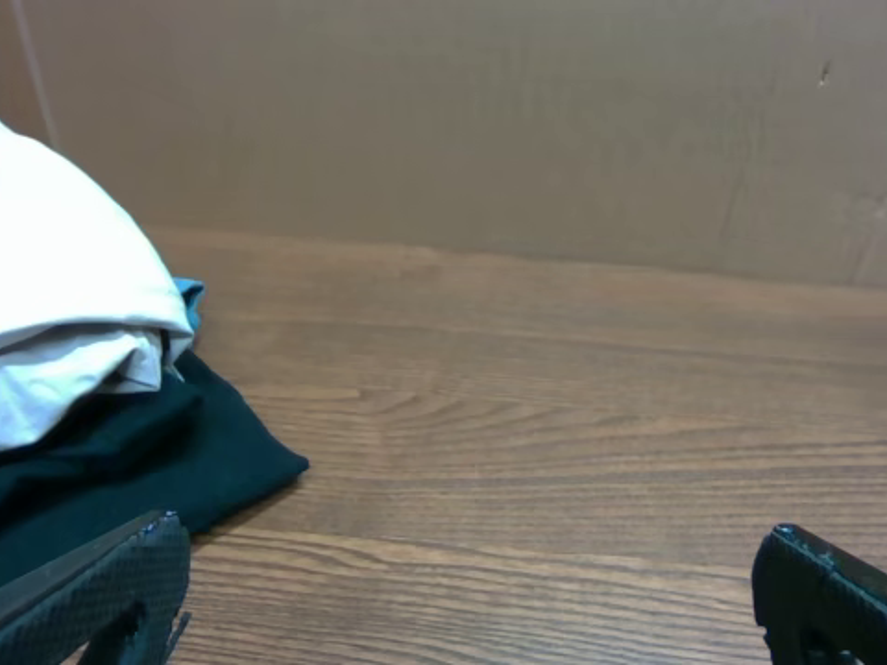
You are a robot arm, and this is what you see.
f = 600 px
Operator: Do you know how far the fingertips are from the white garment located at [34, 303]?
A) 0.235 m
B) 0.354 m
Robot: A) 0.235 m
Operator: camera to the black garment located at [172, 449] distance pls
A) 0.148 m
B) 0.292 m
Robot: B) 0.292 m
Operator: Which way is the black garment located at [172, 449] from the gripper, left or right?
A) left
B) right
Robot: A) left
